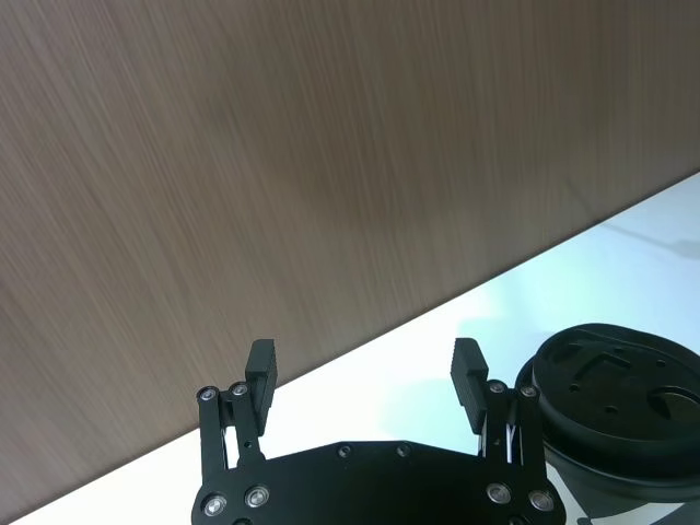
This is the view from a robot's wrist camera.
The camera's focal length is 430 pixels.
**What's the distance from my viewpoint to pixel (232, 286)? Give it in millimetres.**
It's 369 mm away.

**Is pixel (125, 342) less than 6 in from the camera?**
no

